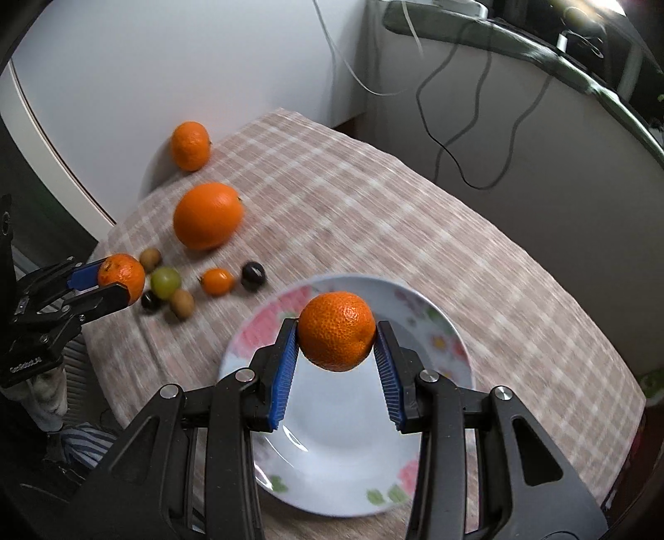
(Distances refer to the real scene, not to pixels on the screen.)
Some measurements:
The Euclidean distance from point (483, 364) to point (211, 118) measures 0.482 metres.
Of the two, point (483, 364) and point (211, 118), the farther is point (211, 118).
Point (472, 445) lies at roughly 0.145 metres from the camera.
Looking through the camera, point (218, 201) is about 0.218 metres away.
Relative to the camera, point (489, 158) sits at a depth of 0.423 metres.
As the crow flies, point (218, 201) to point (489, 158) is 0.501 metres.
